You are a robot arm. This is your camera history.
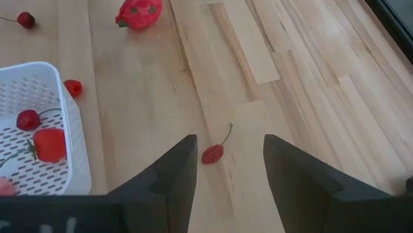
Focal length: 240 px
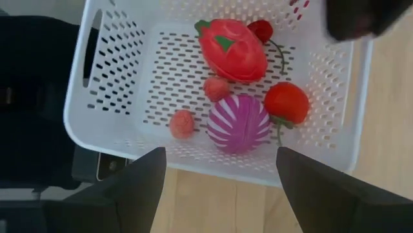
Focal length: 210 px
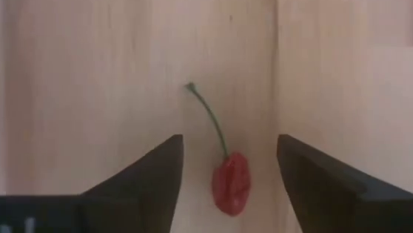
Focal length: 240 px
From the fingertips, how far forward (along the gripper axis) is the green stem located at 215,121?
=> about 1.5 centimeters
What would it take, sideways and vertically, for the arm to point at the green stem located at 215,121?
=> left 0.8 centimeters / up 0.3 centimeters
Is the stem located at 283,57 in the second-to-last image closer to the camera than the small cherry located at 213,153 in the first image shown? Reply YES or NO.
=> YES
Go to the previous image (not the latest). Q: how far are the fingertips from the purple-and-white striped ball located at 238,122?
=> about 6.6 centimeters
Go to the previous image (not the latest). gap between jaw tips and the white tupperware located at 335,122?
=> about 9.7 centimeters
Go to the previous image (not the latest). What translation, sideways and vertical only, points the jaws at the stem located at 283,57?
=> right 7.0 centimeters / up 3.9 centimeters
